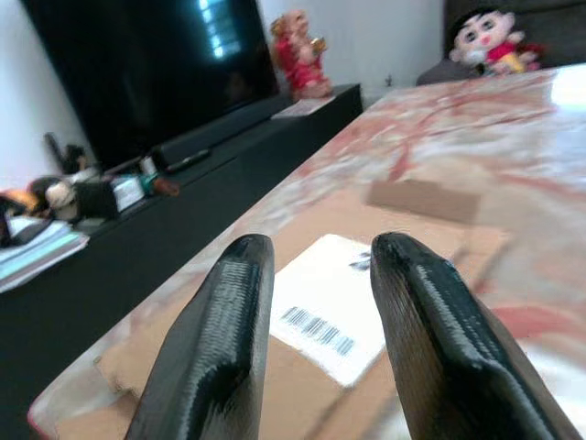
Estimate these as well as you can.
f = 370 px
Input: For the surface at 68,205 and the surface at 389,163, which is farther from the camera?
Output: The surface at 68,205.
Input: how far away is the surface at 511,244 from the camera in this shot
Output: 0.262 metres.
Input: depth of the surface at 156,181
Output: 1.021 metres.
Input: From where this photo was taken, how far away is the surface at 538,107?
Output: 0.511 metres.
